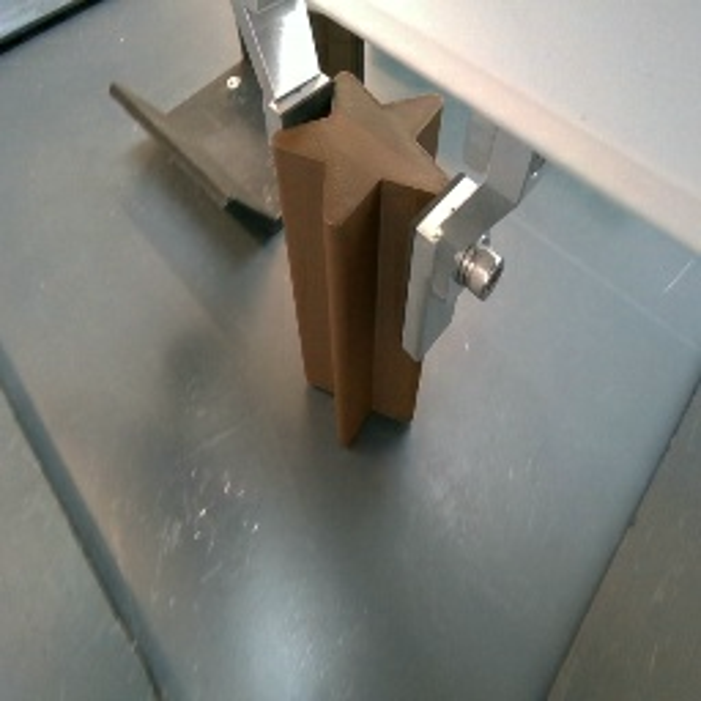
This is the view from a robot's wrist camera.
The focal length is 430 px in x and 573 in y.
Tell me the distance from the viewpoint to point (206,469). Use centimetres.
19.4 cm
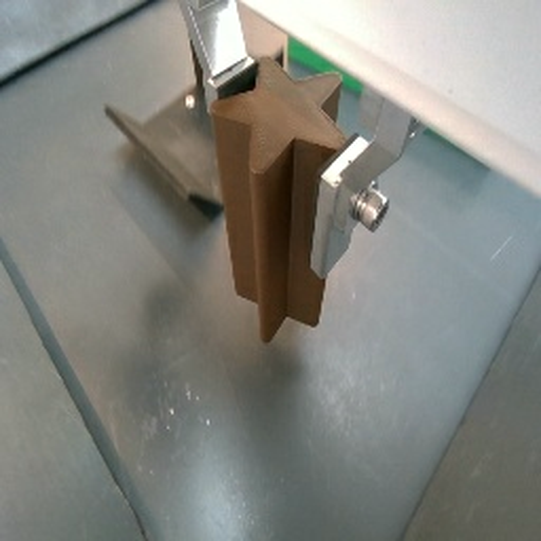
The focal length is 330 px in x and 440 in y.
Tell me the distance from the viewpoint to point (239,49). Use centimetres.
13.2 cm
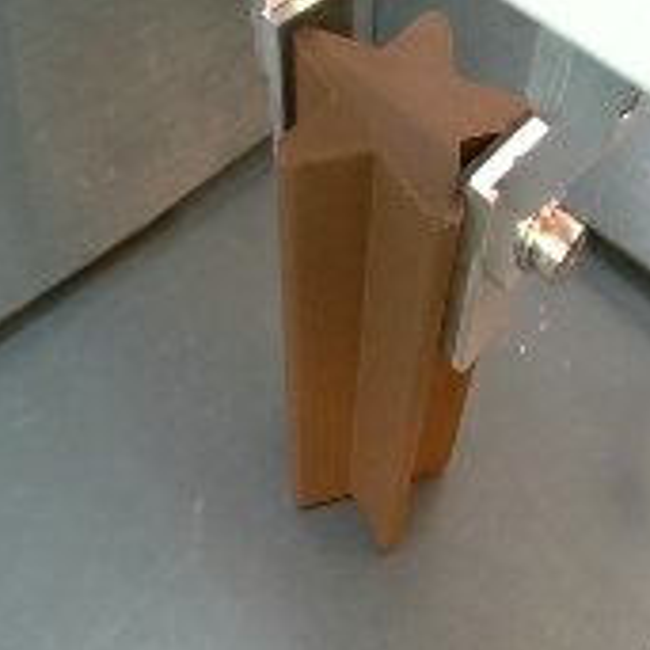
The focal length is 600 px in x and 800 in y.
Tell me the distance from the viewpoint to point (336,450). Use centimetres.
17.8 cm
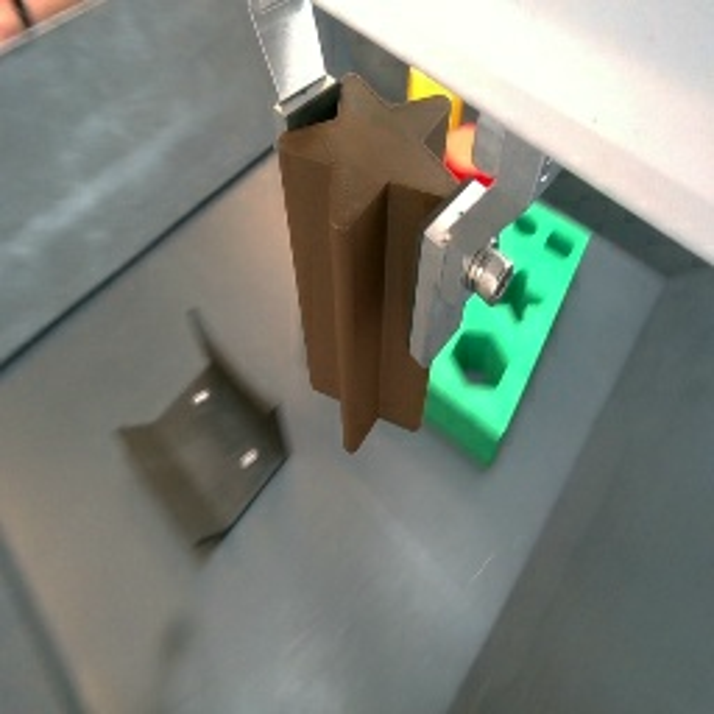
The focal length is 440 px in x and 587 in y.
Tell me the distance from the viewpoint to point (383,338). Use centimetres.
15.4 cm
